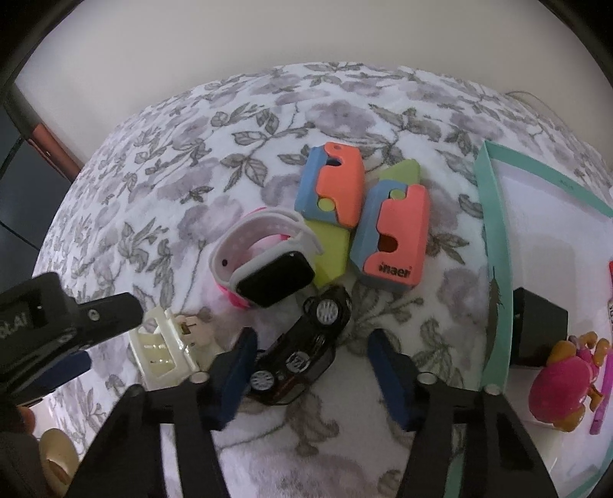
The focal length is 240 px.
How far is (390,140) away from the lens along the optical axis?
6.92 inches

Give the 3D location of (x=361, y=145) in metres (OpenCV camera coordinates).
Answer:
(0.044, -0.105, 0.178)

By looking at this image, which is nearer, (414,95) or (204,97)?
(414,95)

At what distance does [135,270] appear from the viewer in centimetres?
17.5

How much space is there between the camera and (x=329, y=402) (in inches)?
4.51

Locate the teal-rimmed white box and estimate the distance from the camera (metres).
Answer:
(494, 244), 0.113 metres

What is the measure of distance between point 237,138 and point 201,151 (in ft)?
0.150

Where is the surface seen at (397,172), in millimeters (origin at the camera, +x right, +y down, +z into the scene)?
(61, -68, 148)

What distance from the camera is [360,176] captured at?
147mm

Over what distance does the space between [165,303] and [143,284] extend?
3.7 cm

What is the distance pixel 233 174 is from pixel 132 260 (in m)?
0.129

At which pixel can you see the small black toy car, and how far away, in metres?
[302,352], 0.097 metres

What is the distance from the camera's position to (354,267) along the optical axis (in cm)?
12.9

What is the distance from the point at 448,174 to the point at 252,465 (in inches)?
9.83

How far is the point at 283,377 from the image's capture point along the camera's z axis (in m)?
0.093

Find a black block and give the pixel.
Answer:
(540,329)

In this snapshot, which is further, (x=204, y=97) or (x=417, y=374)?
(x=204, y=97)

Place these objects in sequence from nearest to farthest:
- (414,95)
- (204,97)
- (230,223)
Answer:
1. (230,223)
2. (414,95)
3. (204,97)

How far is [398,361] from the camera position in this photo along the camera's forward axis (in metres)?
0.085

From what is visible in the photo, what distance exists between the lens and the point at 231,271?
0.133 meters
